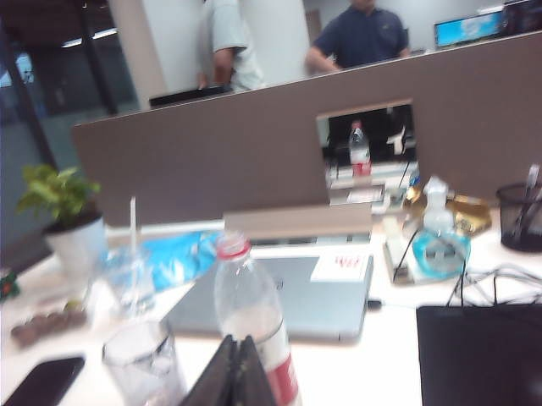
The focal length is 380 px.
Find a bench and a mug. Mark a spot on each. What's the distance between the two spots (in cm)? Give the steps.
Bench: at (373, 364), depth ≈ 47.4 cm
Mug: at (145, 364), depth ≈ 40.8 cm
Offset in the image plane ≈ 25.8 cm
Depth offset = 47.4 − 40.8 = 6.6 cm
Total distance = √(offset in the image plane² + depth offset²) = √(25.8² + 6.6²) = 26.6 cm
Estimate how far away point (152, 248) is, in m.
0.897
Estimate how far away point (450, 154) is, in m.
0.787
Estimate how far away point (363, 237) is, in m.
0.812
